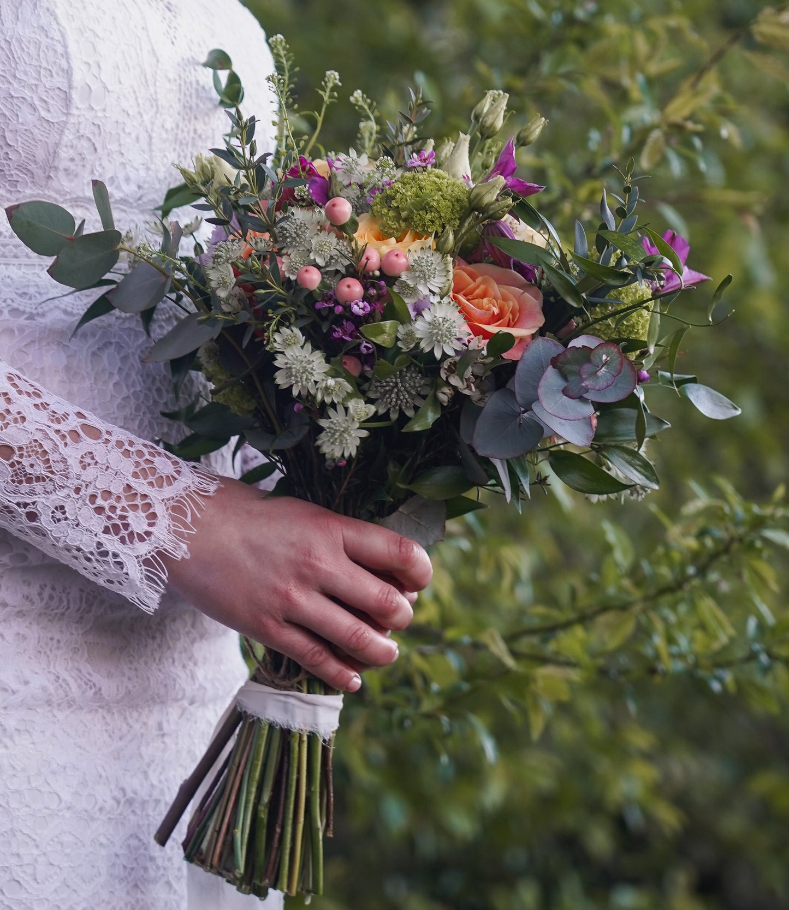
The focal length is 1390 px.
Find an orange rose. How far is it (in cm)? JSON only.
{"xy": [498, 303], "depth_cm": 73.5}
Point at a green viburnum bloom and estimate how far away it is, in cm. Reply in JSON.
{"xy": [420, 203], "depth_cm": 73.2}
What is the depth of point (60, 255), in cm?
76.3
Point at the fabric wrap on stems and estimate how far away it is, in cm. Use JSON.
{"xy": [291, 708], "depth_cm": 80.4}
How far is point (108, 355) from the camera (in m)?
0.849
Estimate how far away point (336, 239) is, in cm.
73.6
